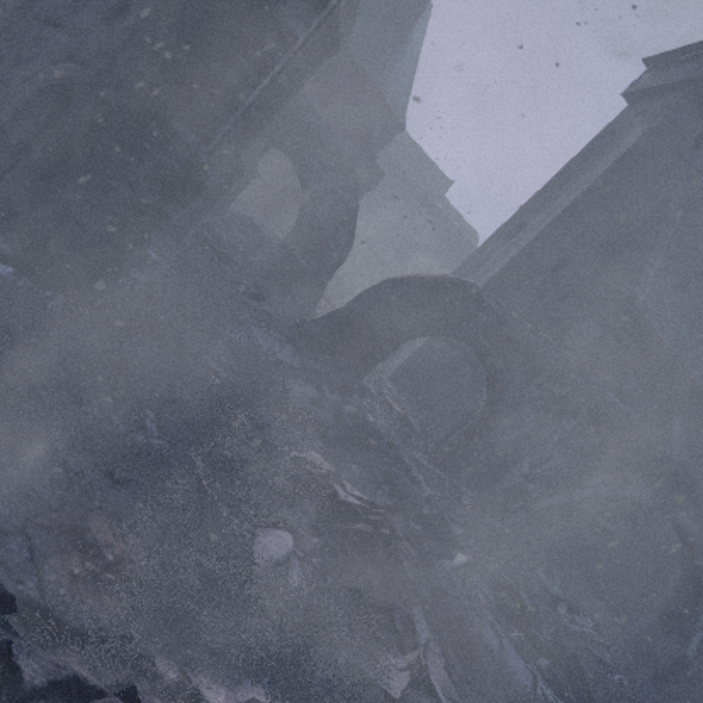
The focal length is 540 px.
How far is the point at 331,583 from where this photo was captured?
19.0 feet

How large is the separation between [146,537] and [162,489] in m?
0.38

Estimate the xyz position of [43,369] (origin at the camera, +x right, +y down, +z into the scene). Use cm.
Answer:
(-257, 13, 450)

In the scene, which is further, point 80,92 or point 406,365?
point 406,365

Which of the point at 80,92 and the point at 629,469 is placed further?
the point at 629,469

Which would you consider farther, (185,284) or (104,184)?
(185,284)

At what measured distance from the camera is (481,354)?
40.9 ft

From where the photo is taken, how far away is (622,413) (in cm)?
1315

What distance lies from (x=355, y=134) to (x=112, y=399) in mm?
20666

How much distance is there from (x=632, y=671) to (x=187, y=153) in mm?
16355

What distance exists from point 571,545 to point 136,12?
17.6 m

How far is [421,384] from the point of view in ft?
63.0

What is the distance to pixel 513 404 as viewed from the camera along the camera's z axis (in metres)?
12.8

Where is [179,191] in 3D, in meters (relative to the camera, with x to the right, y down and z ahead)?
(-1.86, -1.74, 5.72)

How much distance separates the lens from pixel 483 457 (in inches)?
517

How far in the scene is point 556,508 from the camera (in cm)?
1364

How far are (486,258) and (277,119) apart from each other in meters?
10.4

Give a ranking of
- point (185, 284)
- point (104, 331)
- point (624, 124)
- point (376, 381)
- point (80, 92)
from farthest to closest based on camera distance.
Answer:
point (624, 124)
point (376, 381)
point (185, 284)
point (104, 331)
point (80, 92)

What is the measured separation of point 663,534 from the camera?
19.3 metres

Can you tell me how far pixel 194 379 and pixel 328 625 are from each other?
2.90m

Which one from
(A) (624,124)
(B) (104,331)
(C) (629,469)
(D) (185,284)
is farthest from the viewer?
(A) (624,124)

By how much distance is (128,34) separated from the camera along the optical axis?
17.0ft

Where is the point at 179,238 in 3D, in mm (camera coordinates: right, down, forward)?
(-3236, -2143, 9991)
